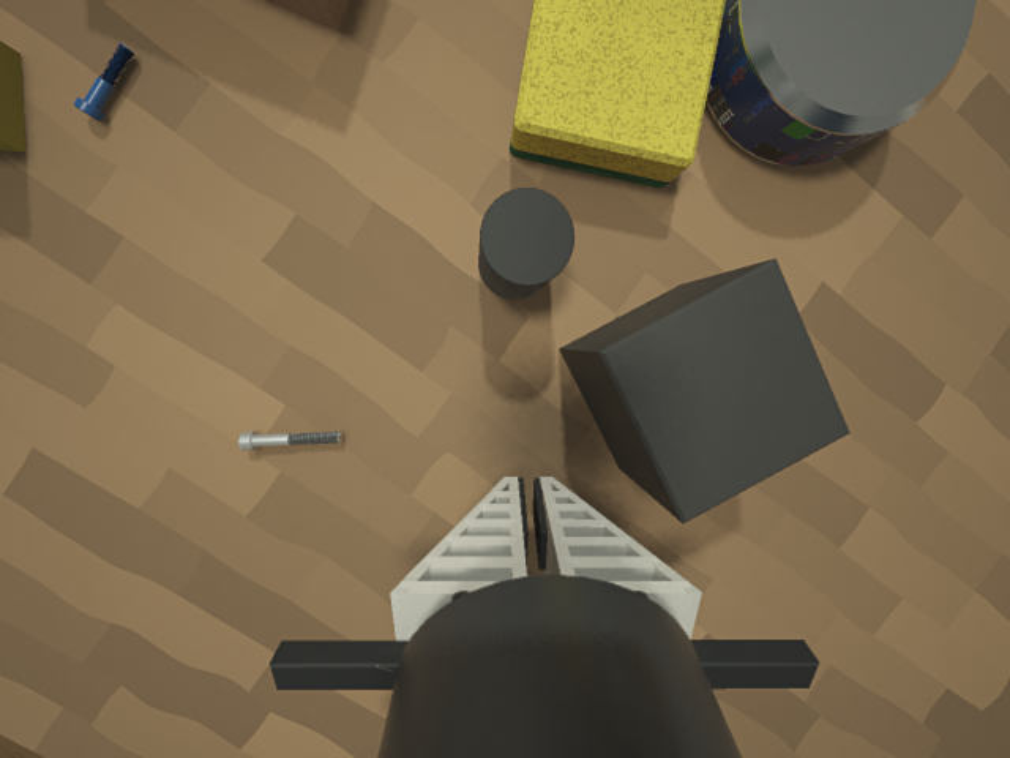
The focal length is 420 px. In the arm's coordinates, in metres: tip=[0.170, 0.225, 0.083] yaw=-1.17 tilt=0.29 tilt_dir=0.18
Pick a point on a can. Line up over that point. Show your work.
Can: pixel (829, 71)
Going straight down, the gripper lands at: (518, 466)
Offset right in the picture ≈ 0.101 m
Offset up in the picture ≈ 0.144 m
Picture right, in the arm's axes = (cos(yaw), sin(yaw)) = (cos(-1.17), sin(-1.17)) = (0.390, -0.921)
Picture up, in the arm's axes = (-sin(yaw), cos(yaw)) = (0.921, 0.390)
Move = offset right × picture right + offset up × picture up = 0.101 × (0.390, -0.921) + 0.144 × (0.921, 0.390) = (0.172, -0.037) m
Goal = tip + move = (0.170, 0.225) + (0.172, -0.037) = (0.342, 0.188) m
Distance to move = √(0.172² + (-0.037)²) = 0.176 m
Lined up before moving (within 0.02 m)? 0.176 ≥ 0.02, so no
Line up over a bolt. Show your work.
Bolt: pixel (286, 439)
Going straight down, the gripper lands at: (518, 466)
Offset right in the picture ≈ -0.092 m
Offset up in the picture ≈ 0.015 m
Picture right, in the arm's axes = (cos(yaw), sin(yaw)) = (cos(-1.17), sin(-1.17)) = (0.390, -0.921)
Picture up, in the arm's axes = (-sin(yaw), cos(yaw)) = (0.921, 0.390)
Move = offset right × picture right + offset up × picture up = -0.092 × (0.390, -0.921) + 0.015 × (0.921, 0.390) = (-0.022, 0.091) m
Goal = tip + move = (0.170, 0.225) + (-0.022, 0.091) = (0.148, 0.316) m
Distance to move = √((-0.022)² + 0.091²) = 0.094 m
Lined up before moving (within 0.02 m)? 0.094 ≥ 0.02, so no
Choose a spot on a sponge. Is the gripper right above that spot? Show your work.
Sponge: pixel (616, 86)
Going straight down, the gripper lands at: (518, 466)
Offset right in the picture ≈ 0.031 m
Offset up in the picture ≈ 0.142 m
Picture right, in the arm's axes = (cos(yaw), sin(yaw)) = (cos(-1.17), sin(-1.17)) = (0.390, -0.921)
Picture up, in the arm's axes = (-sin(yaw), cos(yaw)) = (0.921, 0.390)
Move = offset right × picture right + offset up × picture up = 0.031 × (0.390, -0.921) + 0.142 × (0.921, 0.390) = (0.143, 0.027) m
Goal = tip + move = (0.170, 0.225) + (0.143, 0.027) = (0.313, 0.252) m
Distance to move = √(0.143² + 0.027²) = 0.146 m
Lined up (within 0.02 m)? 0.146 ≥ 0.02, so no
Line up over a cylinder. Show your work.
Cylinder: pixel (524, 242)
Going straight down, the gripper lands at: (518, 466)
Offset right in the picture ≈ -0.003 m
Offset up in the picture ≈ 0.084 m
Picture right, in the arm's axes = (cos(yaw), sin(yaw)) = (cos(-1.17), sin(-1.17)) = (0.390, -0.921)
Picture up, in the arm's axes = (-sin(yaw), cos(yaw)) = (0.921, 0.390)
Move = offset right × picture right + offset up × picture up = -0.003 × (0.390, -0.921) + 0.084 × (0.921, 0.390) = (0.076, 0.036) m
Goal = tip + move = (0.170, 0.225) + (0.076, 0.036) = (0.246, 0.261) m
Distance to move = √(0.076² + 0.036²) = 0.084 m
Lined up before moving (within 0.02 m)? 0.084 ≥ 0.02, so no
